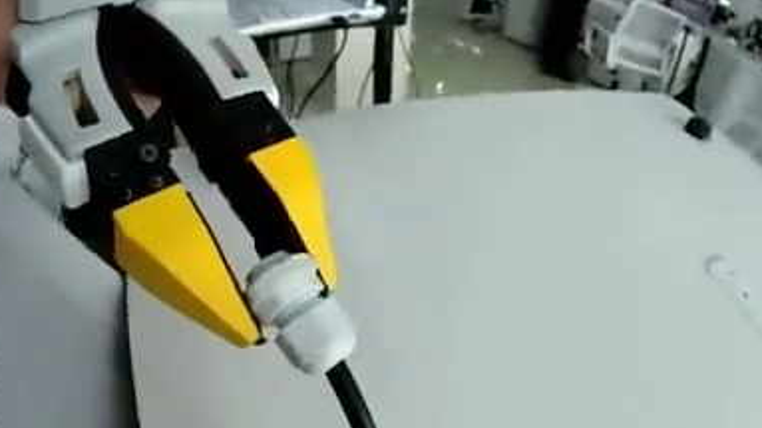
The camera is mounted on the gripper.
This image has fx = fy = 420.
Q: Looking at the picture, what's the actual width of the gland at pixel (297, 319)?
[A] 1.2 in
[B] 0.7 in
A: B
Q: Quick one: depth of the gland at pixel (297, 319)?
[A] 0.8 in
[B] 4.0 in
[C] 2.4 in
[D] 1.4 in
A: B
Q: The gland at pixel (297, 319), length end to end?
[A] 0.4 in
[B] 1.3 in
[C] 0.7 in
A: B
